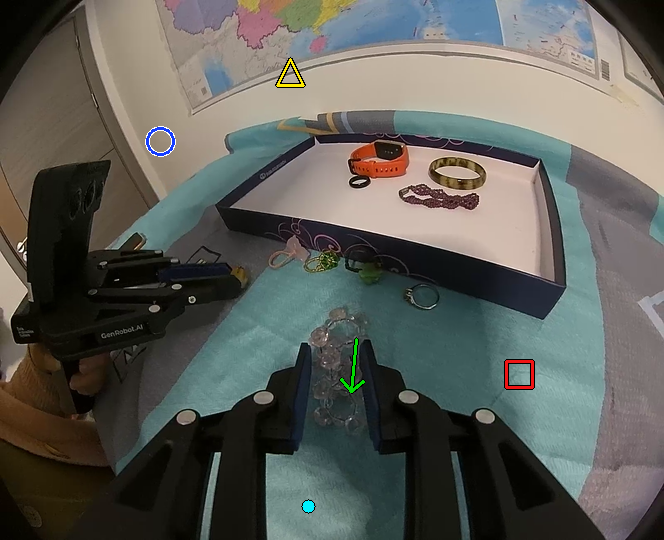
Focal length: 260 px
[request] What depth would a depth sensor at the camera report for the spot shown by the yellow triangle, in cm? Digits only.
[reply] 33.0
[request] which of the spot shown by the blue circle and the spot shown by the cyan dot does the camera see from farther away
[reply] spot shown by the blue circle
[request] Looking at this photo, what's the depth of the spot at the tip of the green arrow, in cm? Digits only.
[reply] 12.0
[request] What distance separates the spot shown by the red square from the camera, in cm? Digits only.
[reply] 10.2
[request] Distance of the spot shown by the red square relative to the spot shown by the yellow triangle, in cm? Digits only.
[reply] 51.7
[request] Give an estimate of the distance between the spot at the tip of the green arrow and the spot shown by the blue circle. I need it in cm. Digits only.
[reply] 118.6
